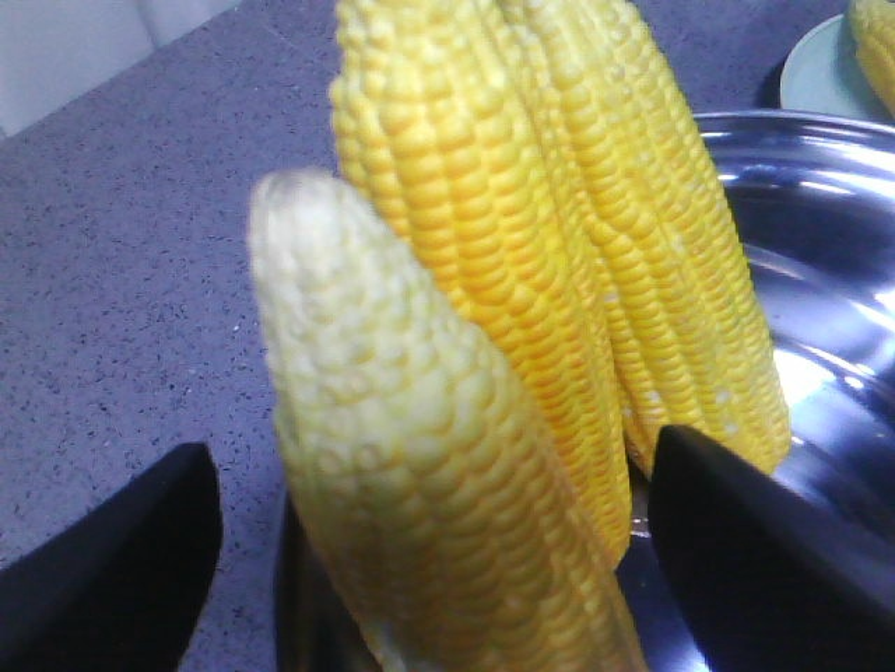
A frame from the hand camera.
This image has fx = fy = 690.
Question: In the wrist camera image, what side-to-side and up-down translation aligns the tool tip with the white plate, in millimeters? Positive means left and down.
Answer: [-226, -45]

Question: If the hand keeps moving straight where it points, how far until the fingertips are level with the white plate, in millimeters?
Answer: 310

